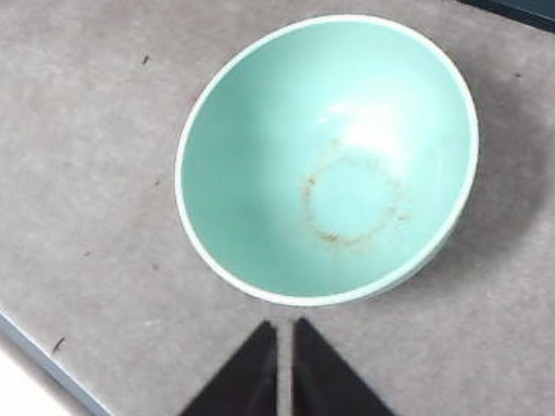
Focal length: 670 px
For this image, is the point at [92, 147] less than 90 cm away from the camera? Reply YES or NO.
YES
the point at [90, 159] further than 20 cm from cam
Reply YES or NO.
YES
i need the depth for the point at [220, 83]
around 29.9 cm
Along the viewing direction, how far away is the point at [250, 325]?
around 30.3 cm
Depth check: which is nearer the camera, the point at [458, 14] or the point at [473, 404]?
the point at [473, 404]
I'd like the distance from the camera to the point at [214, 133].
around 30.3 cm
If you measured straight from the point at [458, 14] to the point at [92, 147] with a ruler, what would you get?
around 20.3 cm
